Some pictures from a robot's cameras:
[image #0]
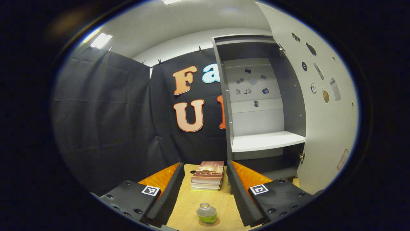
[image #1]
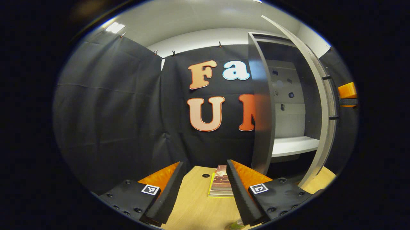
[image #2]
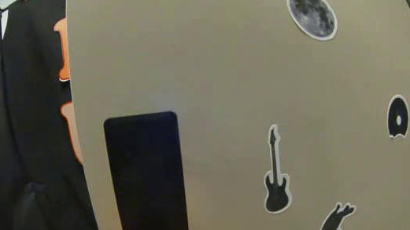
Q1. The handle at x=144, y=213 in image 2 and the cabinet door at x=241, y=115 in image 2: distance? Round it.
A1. Somewhere around 8 centimetres.

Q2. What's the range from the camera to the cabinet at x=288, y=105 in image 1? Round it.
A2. Close to 48 centimetres.

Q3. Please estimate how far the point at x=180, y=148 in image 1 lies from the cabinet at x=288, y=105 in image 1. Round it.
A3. 98 centimetres

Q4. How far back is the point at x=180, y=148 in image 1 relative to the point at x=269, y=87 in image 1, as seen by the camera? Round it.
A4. The point at x=180, y=148 in image 1 sits 64 centimetres further back.

